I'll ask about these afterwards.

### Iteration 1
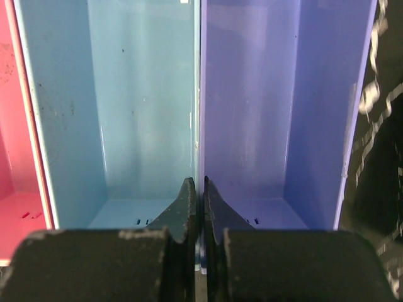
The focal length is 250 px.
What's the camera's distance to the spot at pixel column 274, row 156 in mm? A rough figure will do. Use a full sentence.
The distance from the camera to the spot at pixel column 274, row 156 is 199 mm.

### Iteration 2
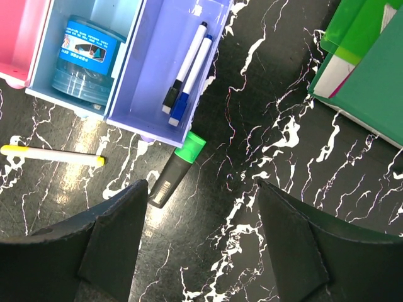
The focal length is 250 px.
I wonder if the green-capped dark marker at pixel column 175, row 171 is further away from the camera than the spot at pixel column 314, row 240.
Yes.
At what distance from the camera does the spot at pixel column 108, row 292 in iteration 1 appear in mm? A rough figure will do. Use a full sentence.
From where the picture was taken, the spot at pixel column 108, row 292 in iteration 1 is about 29 mm away.
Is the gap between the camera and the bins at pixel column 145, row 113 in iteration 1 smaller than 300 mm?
Yes.
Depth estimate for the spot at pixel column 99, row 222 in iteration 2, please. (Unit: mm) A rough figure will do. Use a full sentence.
The scene depth at the spot at pixel column 99, row 222 in iteration 2 is 85 mm.
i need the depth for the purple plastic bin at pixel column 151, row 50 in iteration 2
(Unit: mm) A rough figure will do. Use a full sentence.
Seen from the camera, the purple plastic bin at pixel column 151, row 50 in iteration 2 lies at a depth of 288 mm.
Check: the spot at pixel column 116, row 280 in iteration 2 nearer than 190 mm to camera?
Yes.
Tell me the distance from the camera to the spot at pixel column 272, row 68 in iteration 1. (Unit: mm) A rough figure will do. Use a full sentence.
In camera coordinates, the spot at pixel column 272, row 68 in iteration 1 has a depth of 182 mm.
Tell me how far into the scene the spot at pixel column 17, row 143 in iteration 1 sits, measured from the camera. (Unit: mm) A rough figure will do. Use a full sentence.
The spot at pixel column 17, row 143 in iteration 1 has a depth from the camera of 188 mm.
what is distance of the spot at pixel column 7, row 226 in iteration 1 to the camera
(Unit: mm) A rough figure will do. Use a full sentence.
From the lens, the spot at pixel column 7, row 226 in iteration 1 is about 162 mm away.
